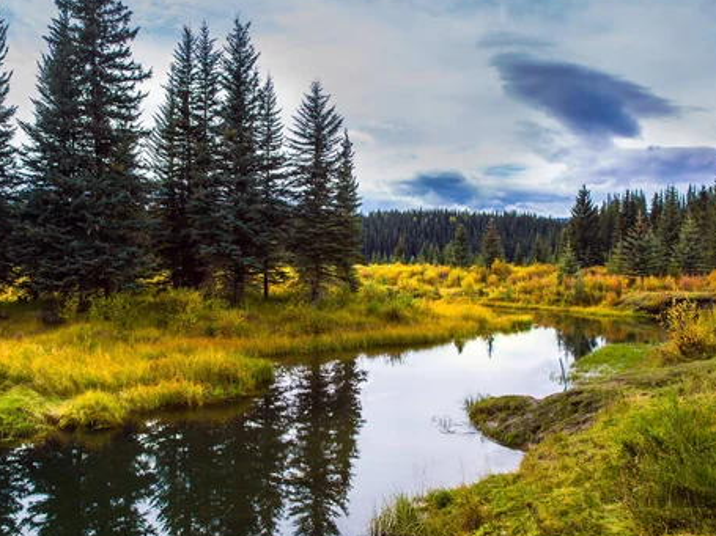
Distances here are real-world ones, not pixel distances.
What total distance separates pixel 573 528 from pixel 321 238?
21.8 metres

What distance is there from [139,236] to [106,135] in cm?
455

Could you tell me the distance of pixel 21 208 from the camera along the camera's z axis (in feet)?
62.9

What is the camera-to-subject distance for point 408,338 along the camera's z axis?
2340 cm

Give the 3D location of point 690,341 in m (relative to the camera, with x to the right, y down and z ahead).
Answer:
(8.09, 1.83, 12.34)

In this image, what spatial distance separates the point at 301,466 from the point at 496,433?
4.17 m

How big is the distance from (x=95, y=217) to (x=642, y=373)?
1900 centimetres

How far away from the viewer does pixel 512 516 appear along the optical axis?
5396mm

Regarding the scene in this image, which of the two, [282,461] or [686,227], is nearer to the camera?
[282,461]

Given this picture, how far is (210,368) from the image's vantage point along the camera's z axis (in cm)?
1341

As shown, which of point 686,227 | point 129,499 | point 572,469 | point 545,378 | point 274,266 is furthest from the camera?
point 686,227

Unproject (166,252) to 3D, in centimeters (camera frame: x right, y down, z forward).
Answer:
(-1018, -82, 2516)

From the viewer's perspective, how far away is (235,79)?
82.6ft

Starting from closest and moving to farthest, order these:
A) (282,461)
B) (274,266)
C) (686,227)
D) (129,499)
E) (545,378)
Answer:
1. (129,499)
2. (282,461)
3. (545,378)
4. (274,266)
5. (686,227)

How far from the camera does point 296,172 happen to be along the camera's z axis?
2624 cm

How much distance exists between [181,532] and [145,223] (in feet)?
54.4

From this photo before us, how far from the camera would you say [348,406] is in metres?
12.3

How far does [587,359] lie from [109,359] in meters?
15.6

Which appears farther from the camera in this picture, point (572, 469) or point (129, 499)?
point (129, 499)

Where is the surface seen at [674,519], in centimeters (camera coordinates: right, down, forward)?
(257, 206, 407)

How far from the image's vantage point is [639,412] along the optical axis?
18.7 ft

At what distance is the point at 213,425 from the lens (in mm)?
10389
